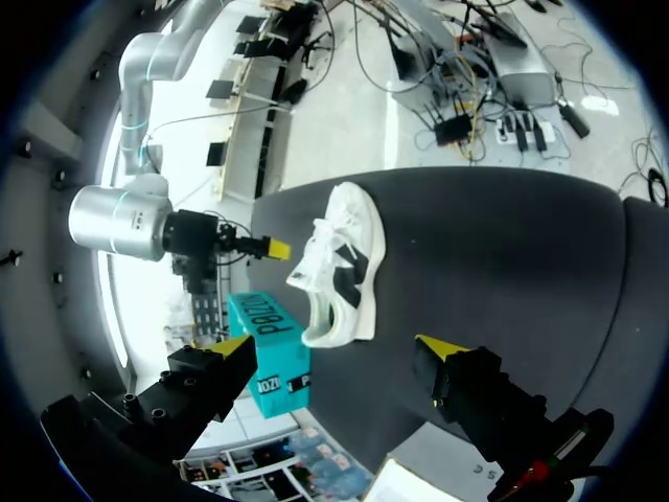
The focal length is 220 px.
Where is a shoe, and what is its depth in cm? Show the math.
Position in the image: (345, 251)
Edges: (325, 346), (347, 182)
Size in pixels = √((347 − 325)² + (346 − 182)²) = 165 px
True size ≈ 27.9 cm
Distance = focal length × true size ÷ size in pixels = 220 × 27.9 ÷ 165 = 37.2 cm
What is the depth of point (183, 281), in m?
2.53
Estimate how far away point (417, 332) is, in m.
0.31
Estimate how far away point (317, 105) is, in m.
1.98
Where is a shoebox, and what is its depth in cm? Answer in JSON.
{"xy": [279, 384], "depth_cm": 52.2}
